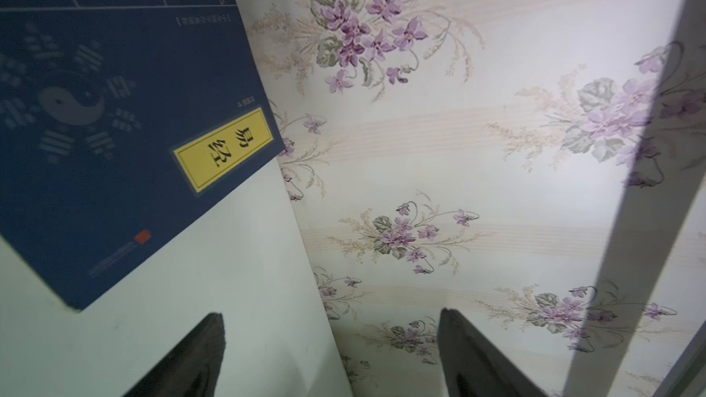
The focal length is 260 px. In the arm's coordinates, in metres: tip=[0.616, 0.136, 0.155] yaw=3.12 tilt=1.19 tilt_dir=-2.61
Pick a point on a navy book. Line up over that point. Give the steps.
Navy book: at (118, 120)
Spot straight below the gripper: (135, 275)
Offset right in the image ≈ -0.007 m
Offset up in the image ≈ 0.082 m
Image right, in the arm's axes = (cos(yaw), sin(yaw)) = (cos(3.12), sin(3.12)) = (-1.000, 0.022)
Image up, in the arm's axes = (-sin(yaw), cos(yaw)) = (-0.022, -1.000)
Move = offset right * image right + offset up * image up = -0.007 * (-1.000, 0.022) + 0.082 * (-0.022, -1.000) = (0.005, -0.082) m
New position = tip + move = (0.616, 0.136) + (0.005, -0.082) = (0.621, 0.054) m
Length of the move = sqrt(0.005^2 + (-0.082)^2) = 0.082 m
Lined up before moving (within 0.02 m)? 0.082 >= 0.02, so no
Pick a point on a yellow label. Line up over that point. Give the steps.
Yellow label: at (228, 145)
Spot straight below the gripper: (135, 275)
Offset right in the image ≈ 0.065 m
Offset up in the image ≈ 0.077 m
Image right, in the arm's axes = (cos(yaw), sin(yaw)) = (cos(3.12), sin(3.12)) = (-1.000, 0.022)
Image up, in the arm's axes = (-sin(yaw), cos(yaw)) = (-0.022, -1.000)
Move = offset right * image right + offset up * image up = 0.065 * (-1.000, 0.022) + 0.077 * (-0.022, -1.000) = (-0.067, -0.076) m
New position = tip + move = (0.616, 0.136) + (-0.067, -0.076) = (0.549, 0.060) m
Length of the move = sqrt((-0.067)^2 + (-0.076)^2) = 0.101 m
Lined up before moving (within 0.02 m)? 0.101 >= 0.02, so no
